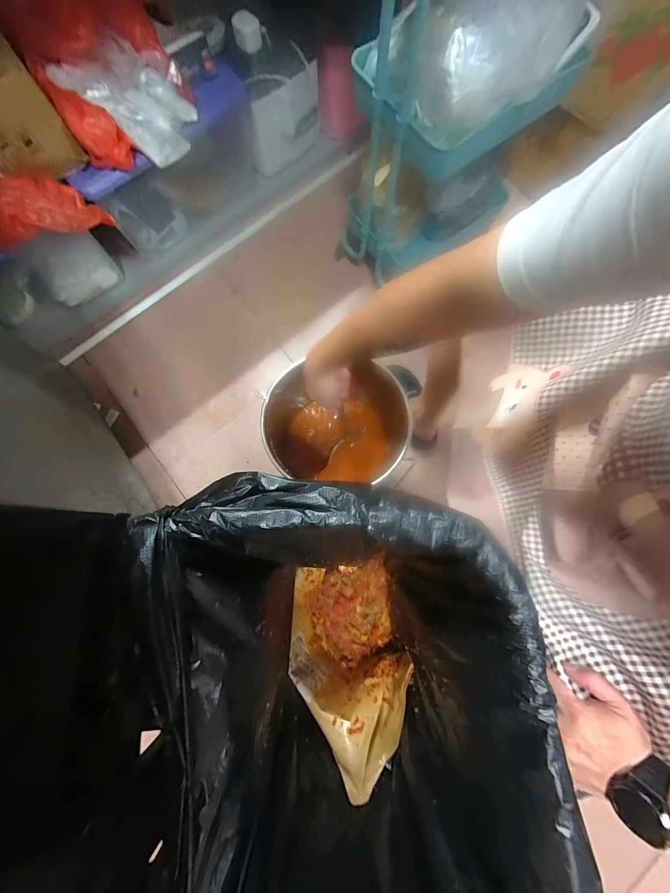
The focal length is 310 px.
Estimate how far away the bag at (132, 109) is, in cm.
74.1
